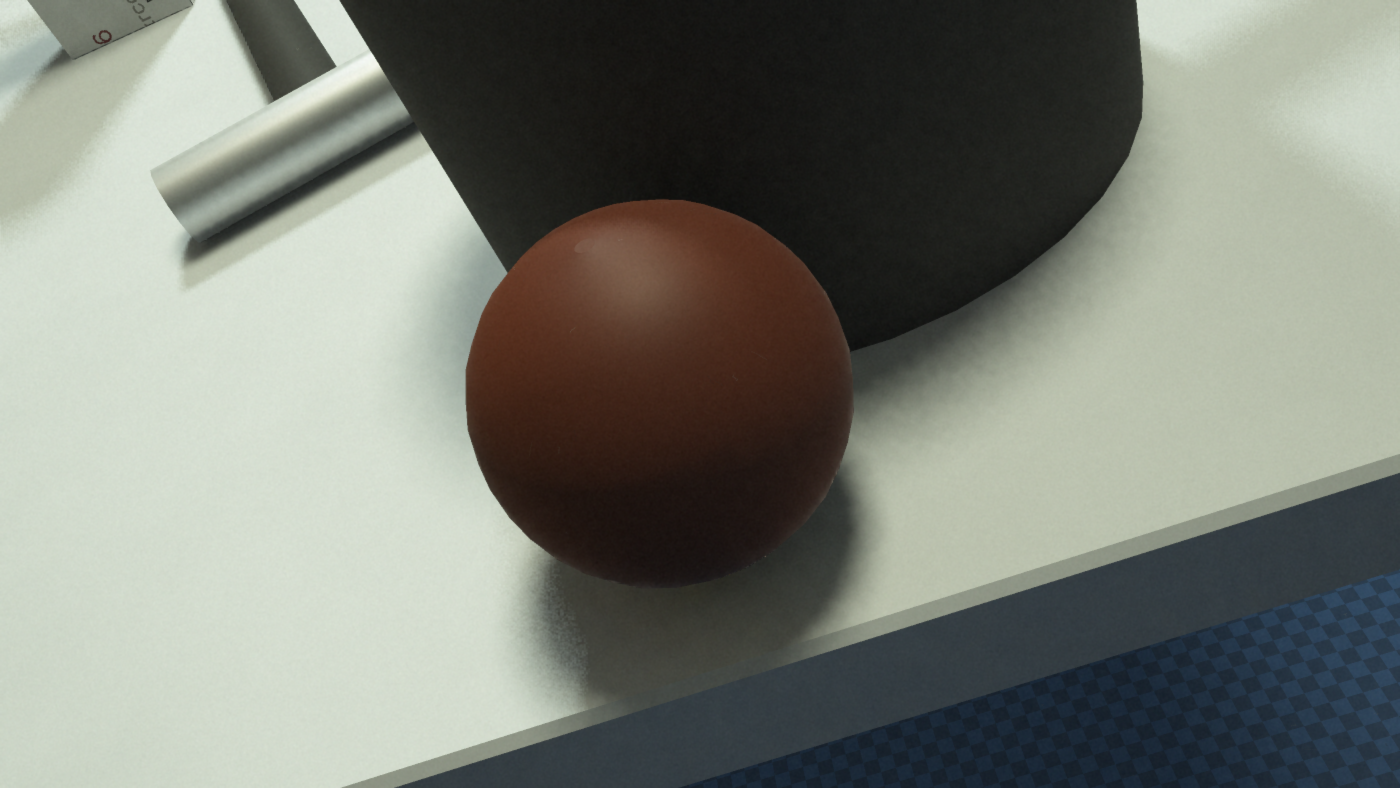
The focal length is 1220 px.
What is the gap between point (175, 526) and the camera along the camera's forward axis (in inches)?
11.47

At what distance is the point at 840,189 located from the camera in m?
0.226

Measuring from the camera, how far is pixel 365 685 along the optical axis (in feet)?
0.766

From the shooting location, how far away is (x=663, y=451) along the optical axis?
0.180 metres

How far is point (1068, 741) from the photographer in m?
1.068

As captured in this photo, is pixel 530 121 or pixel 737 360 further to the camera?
pixel 530 121

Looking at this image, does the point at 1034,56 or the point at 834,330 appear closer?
the point at 834,330

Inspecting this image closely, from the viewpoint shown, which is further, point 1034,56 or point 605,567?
point 1034,56

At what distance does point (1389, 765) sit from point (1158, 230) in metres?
0.907

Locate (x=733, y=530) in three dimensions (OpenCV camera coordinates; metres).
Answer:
(0.005, 0.021, 0.189)

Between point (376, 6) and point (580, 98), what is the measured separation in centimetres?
4.4

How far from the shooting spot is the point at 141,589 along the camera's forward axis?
0.279 m

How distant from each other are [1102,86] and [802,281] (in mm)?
94

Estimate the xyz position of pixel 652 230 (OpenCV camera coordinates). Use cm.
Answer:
(-0.7, -2.6, 19.0)

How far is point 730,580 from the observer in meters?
0.221

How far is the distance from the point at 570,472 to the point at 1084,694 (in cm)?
101.4

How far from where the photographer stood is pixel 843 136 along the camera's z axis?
0.718 feet

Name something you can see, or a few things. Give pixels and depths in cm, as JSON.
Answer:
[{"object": "hammer", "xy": [284, 130], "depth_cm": 38.4}]
